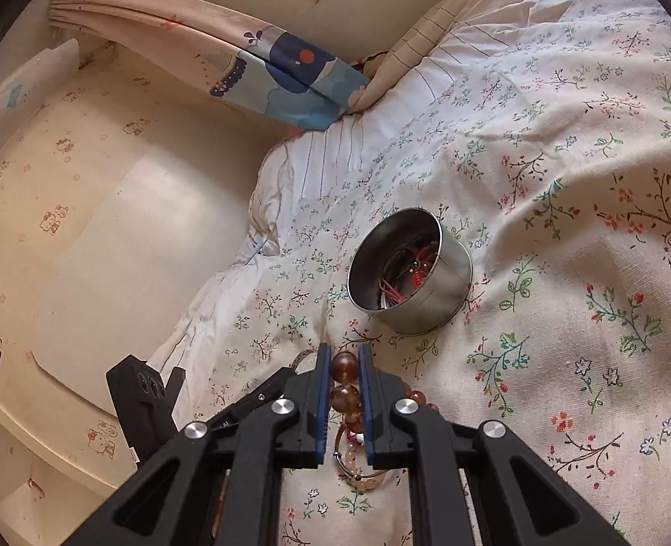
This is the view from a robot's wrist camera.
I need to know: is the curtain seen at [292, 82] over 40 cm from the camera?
yes
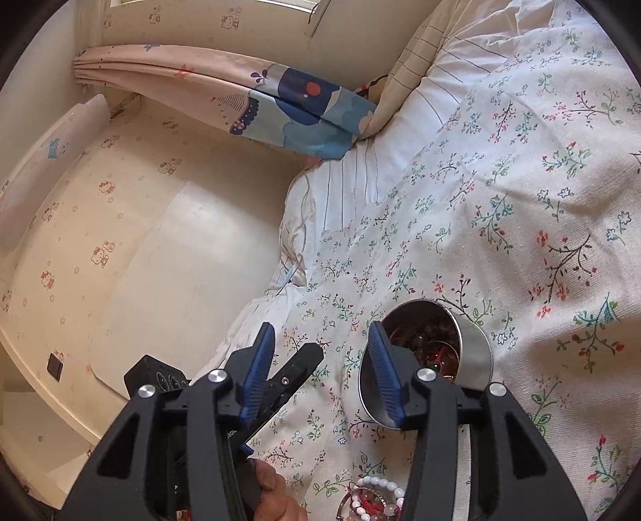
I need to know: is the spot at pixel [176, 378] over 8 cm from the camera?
yes
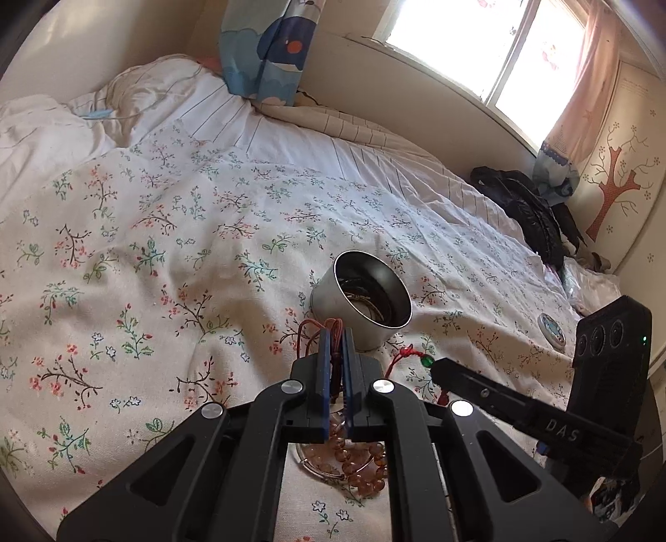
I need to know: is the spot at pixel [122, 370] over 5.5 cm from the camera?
yes
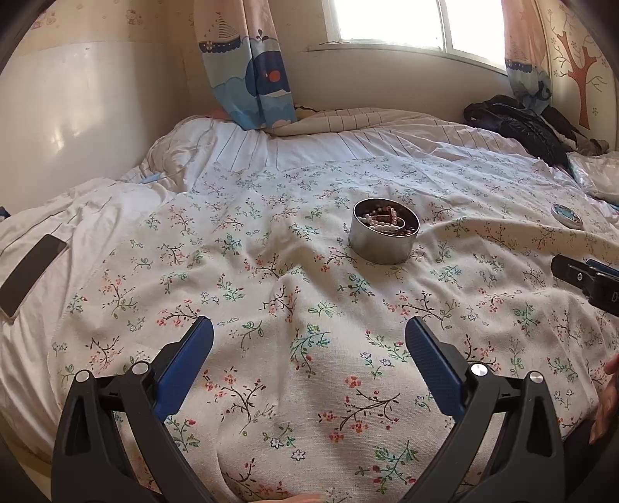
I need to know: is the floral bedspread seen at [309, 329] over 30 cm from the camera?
no
